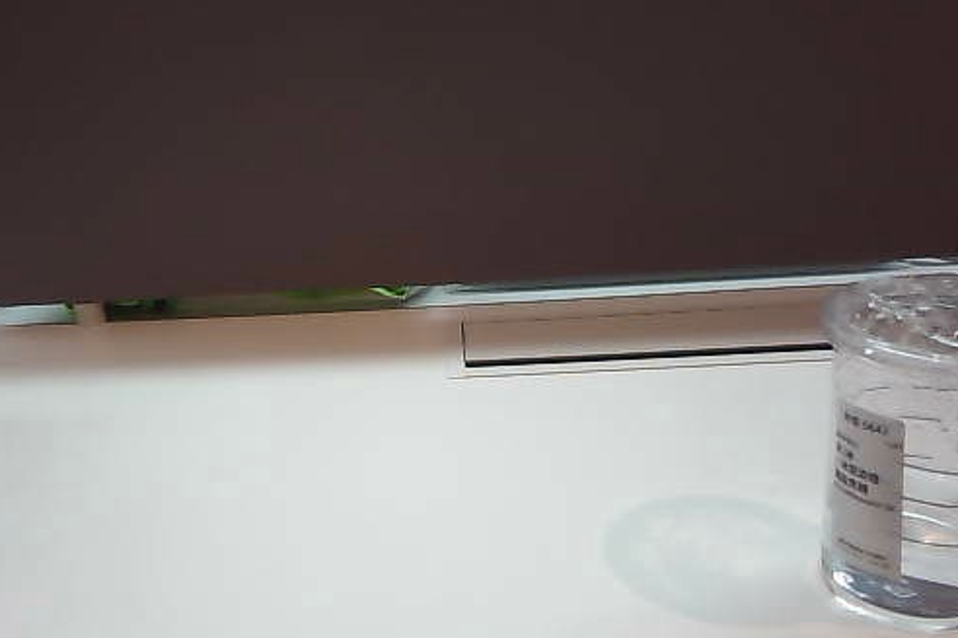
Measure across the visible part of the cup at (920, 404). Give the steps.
True span ≈ 13.7 cm
Edge pixels: (919, 625), (922, 275)
Span in the image = √((922 − 919)² + (625 − 275)²) = 350 px
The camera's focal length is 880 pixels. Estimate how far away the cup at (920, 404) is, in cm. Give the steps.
Depth = focal length × true span / span in the image = 880 × 13.7 / 350 = 34.4 cm
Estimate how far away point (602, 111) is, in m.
0.656
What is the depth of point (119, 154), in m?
0.677
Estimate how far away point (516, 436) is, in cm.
51.8
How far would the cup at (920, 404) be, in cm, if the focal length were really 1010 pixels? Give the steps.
Depth = focal length × true span / span in the image = 1010 × 13.7 / 350 = 39.5 cm
